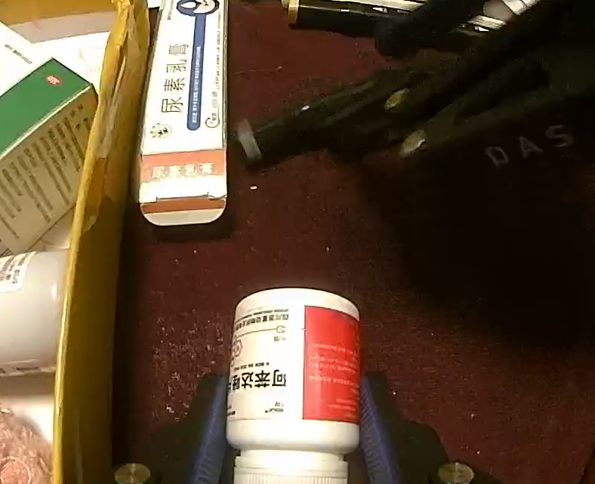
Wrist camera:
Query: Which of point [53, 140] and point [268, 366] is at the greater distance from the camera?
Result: point [53, 140]
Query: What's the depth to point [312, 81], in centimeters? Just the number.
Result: 20.1
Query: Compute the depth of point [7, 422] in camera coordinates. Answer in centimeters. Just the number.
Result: 9.9
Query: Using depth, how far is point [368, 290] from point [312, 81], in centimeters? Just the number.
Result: 10.2
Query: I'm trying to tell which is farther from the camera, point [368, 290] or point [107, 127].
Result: point [368, 290]
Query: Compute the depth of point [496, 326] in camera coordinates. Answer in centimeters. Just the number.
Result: 15.1
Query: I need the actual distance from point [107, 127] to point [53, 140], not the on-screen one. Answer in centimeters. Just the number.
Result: 1.9
